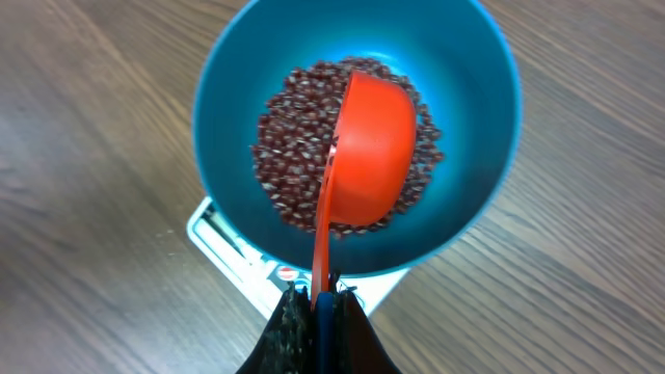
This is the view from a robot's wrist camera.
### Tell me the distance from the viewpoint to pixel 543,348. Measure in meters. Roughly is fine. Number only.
0.23

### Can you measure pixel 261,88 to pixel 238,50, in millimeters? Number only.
33

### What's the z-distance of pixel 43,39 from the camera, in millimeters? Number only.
348

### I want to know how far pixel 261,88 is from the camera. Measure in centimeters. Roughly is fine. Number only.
23

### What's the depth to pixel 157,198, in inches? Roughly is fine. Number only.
12

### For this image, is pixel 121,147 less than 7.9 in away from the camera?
No.

